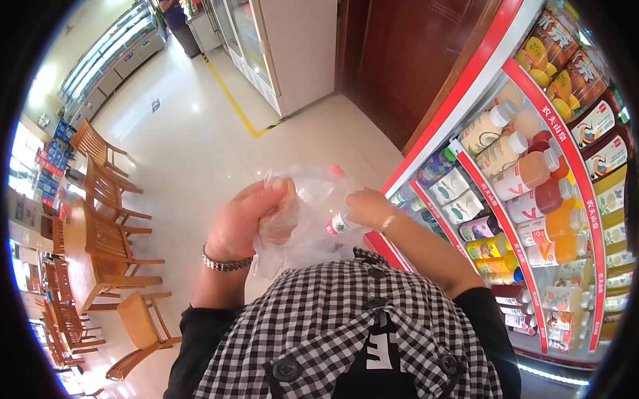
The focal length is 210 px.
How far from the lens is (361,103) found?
163.5 cm

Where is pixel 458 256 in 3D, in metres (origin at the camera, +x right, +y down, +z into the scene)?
(0.243, 0.098, 0.293)

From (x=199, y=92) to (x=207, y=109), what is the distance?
45.8 cm

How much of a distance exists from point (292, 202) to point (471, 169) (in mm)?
399

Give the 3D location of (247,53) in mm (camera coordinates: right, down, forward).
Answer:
(-595, -1193, 1302)

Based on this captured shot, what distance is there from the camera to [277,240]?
0.235m

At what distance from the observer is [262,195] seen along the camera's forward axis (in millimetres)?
196

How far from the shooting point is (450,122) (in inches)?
13.39

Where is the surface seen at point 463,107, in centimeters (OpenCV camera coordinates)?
(26.6, -17.4, 28.7)

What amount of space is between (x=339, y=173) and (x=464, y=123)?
341 millimetres

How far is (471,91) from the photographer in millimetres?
249

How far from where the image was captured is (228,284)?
24.0 cm

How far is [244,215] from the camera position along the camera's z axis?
0.194 meters

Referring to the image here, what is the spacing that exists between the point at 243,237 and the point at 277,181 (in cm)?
7.1

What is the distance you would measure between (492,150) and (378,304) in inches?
14.54

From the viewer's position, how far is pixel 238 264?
0.236 metres

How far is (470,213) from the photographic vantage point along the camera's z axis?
0.468 m
